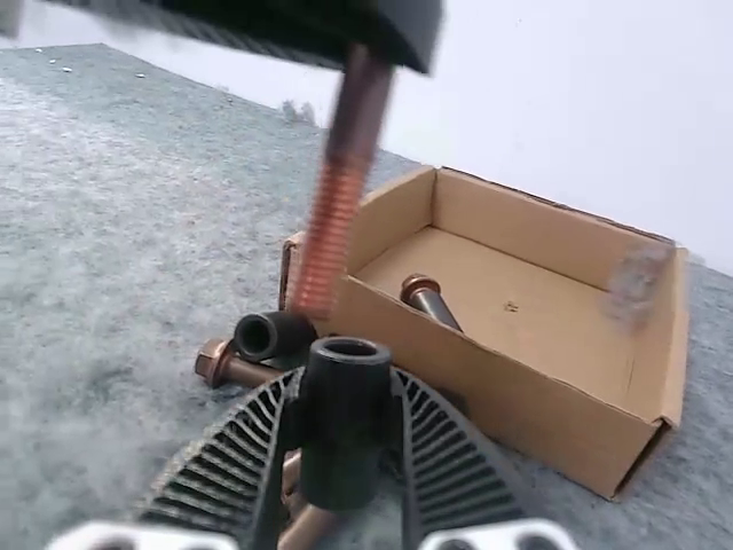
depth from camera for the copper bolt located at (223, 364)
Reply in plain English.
0.189 metres.

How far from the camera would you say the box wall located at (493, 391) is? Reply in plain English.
I'd say 0.188 metres.

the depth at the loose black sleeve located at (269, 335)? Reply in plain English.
Close to 0.198 metres.

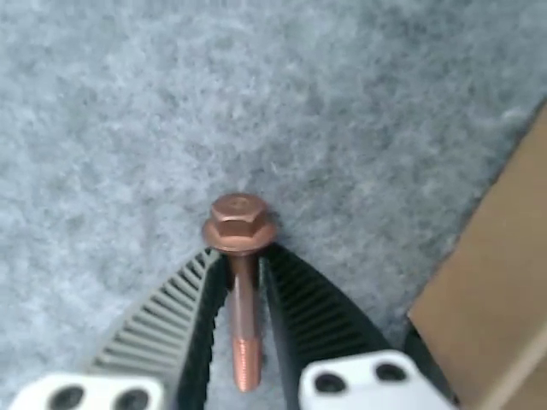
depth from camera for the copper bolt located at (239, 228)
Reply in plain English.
0.102 metres.

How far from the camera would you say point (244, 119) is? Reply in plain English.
I'd say 0.096 metres.

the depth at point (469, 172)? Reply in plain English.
Close to 0.109 metres.

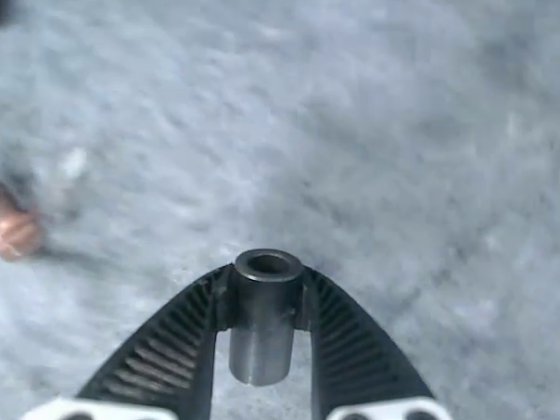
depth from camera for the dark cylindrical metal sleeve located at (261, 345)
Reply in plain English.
0.114 metres.

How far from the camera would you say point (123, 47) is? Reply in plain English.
I'd say 0.113 metres.

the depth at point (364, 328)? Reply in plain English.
Close to 0.098 metres.

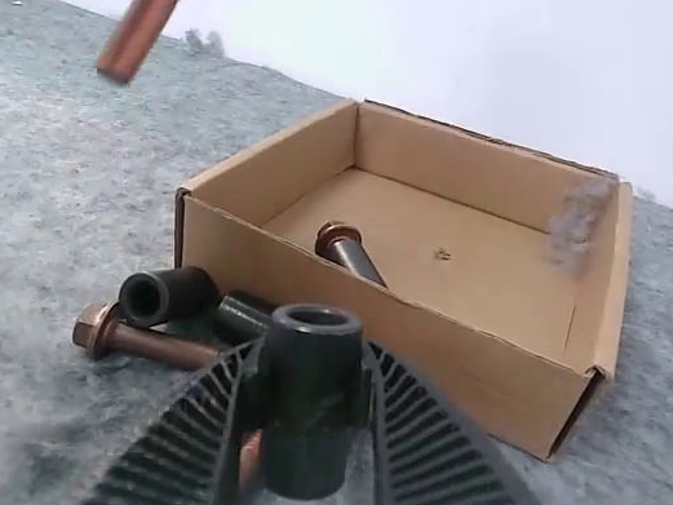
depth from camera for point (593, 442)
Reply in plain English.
0.197 metres.

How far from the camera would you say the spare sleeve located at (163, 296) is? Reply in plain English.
I'd say 0.190 metres.

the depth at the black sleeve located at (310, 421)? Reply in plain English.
Close to 0.112 metres.

